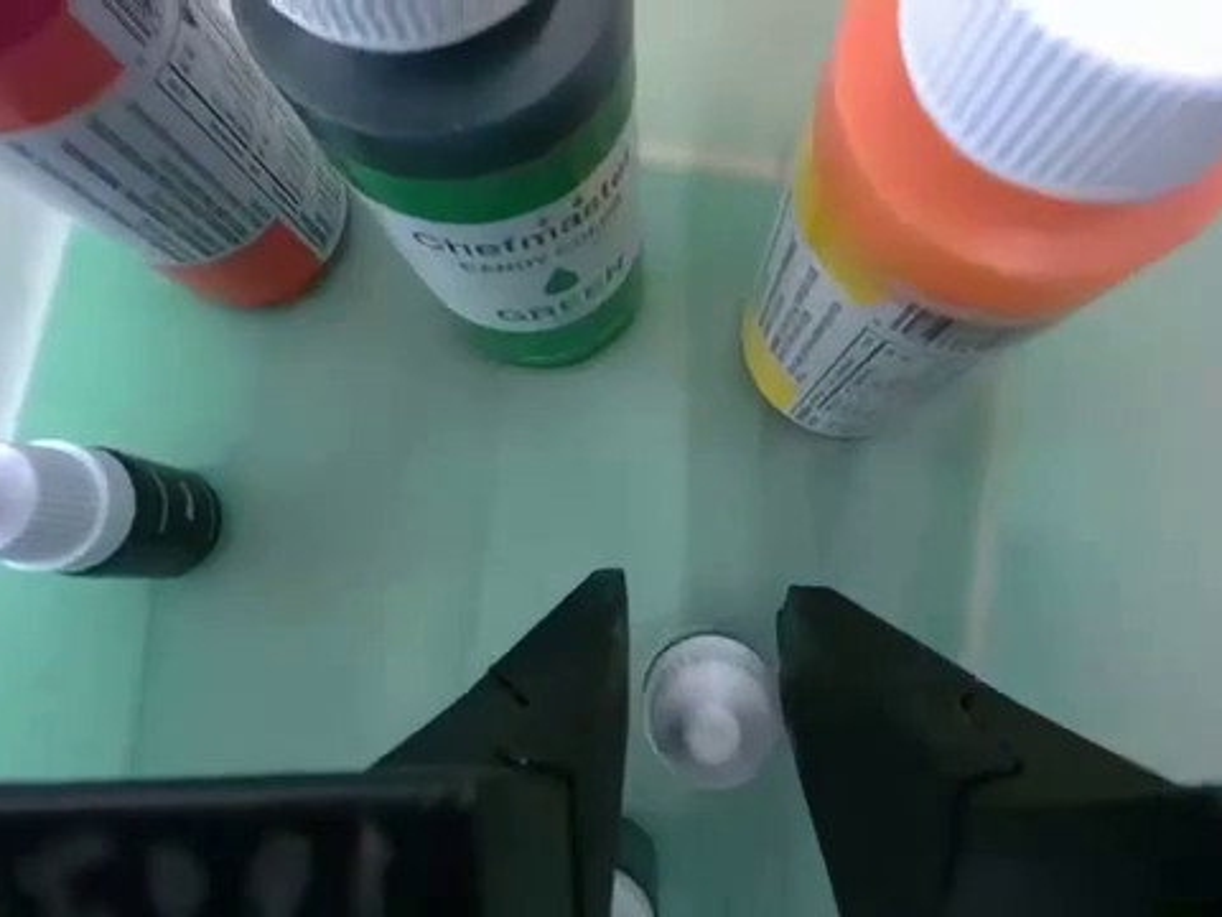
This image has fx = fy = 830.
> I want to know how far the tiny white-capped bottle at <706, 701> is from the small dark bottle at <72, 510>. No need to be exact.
The small dark bottle at <72, 510> lies at a distance from the tiny white-capped bottle at <706, 701> of about 0.08 meters.
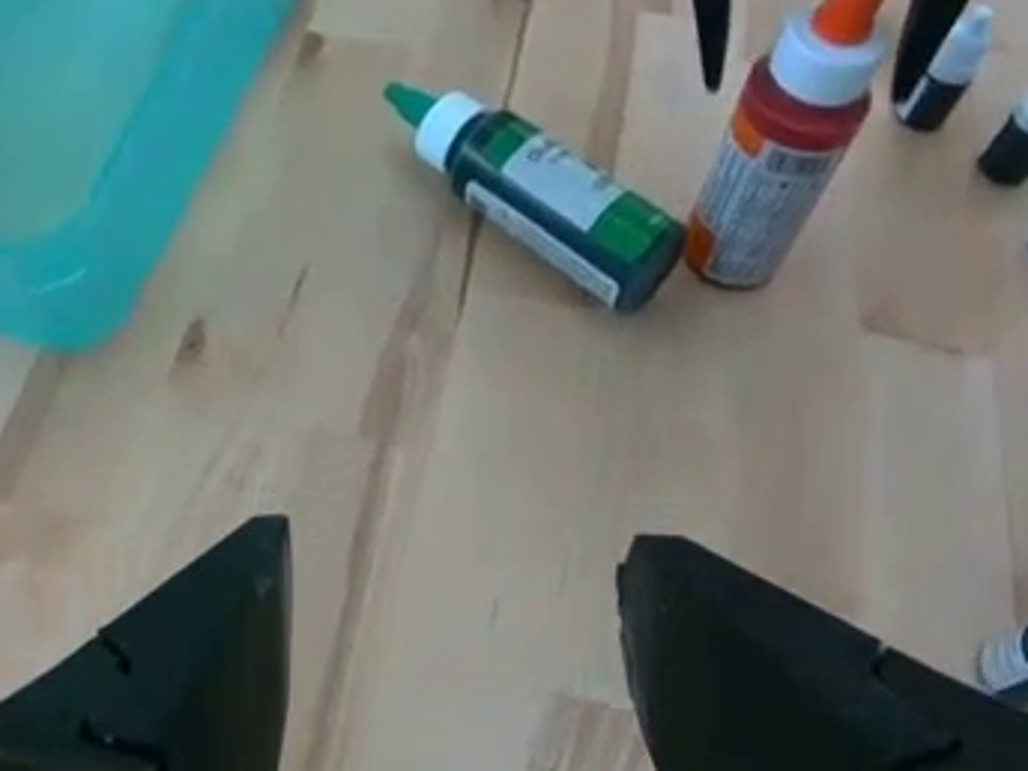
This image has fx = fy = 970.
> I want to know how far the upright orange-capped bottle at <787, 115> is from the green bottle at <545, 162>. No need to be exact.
The green bottle at <545, 162> lies at a distance from the upright orange-capped bottle at <787, 115> of about 0.08 meters.
